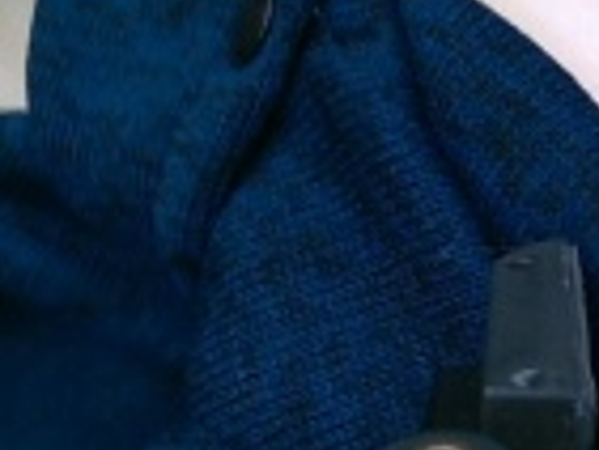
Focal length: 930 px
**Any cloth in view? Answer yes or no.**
Yes

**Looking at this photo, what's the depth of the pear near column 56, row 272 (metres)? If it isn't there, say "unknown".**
unknown

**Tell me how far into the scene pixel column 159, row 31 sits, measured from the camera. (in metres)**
0.144 m

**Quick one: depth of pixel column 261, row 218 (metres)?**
0.115 m

